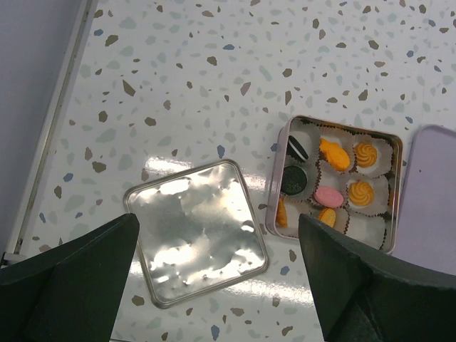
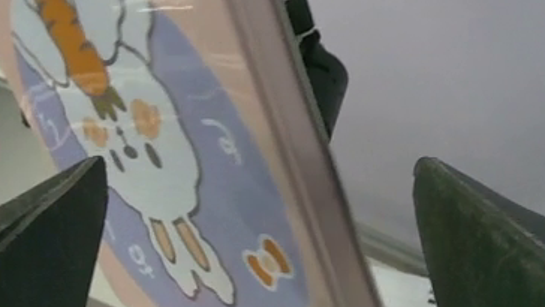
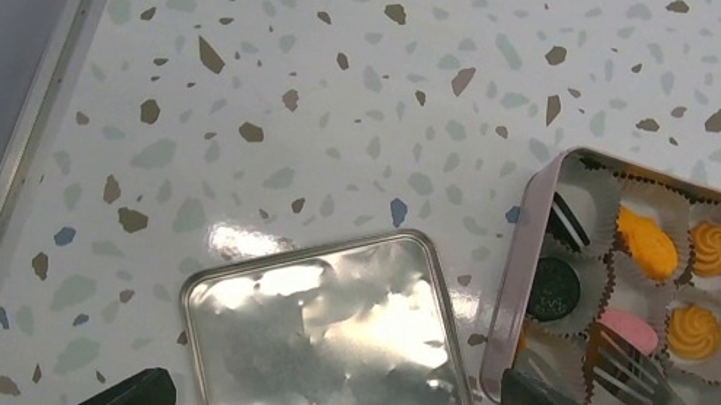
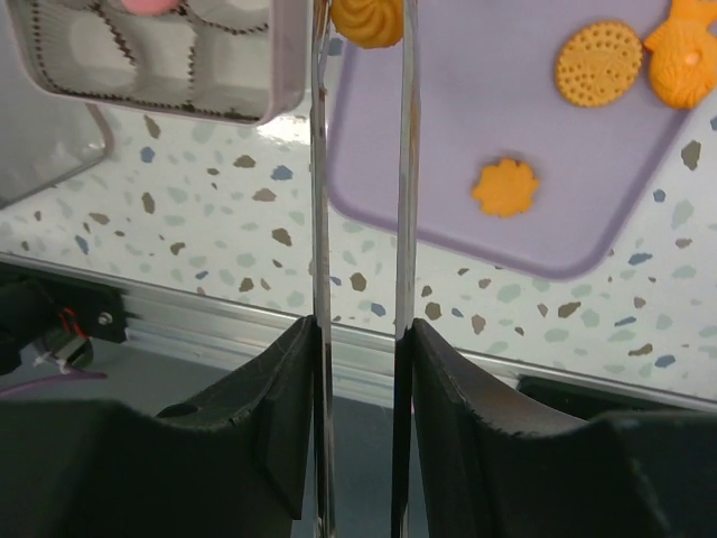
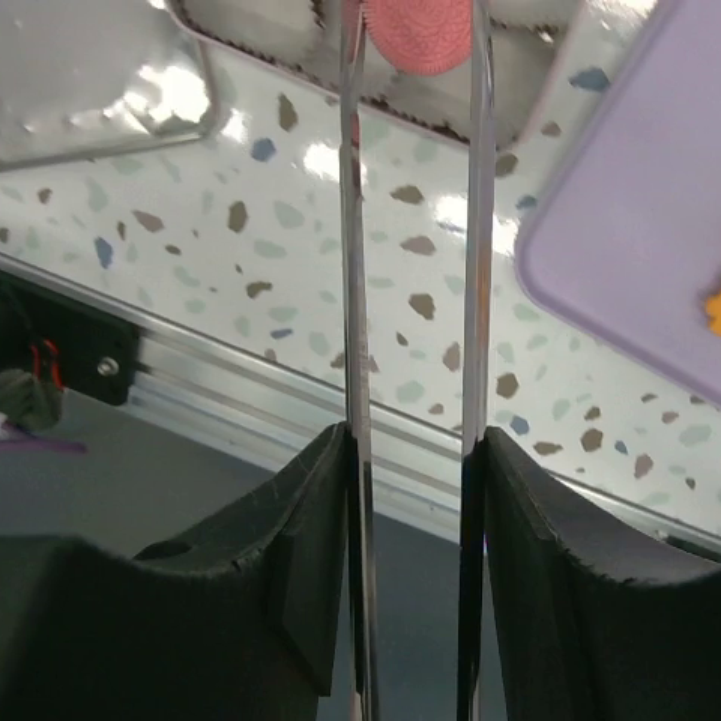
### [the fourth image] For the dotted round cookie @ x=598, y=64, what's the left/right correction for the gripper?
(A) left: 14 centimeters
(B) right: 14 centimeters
B

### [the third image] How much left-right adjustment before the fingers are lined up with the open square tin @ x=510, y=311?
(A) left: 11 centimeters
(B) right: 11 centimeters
B

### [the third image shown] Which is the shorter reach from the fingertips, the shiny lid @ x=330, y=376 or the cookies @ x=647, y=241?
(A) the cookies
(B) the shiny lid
B

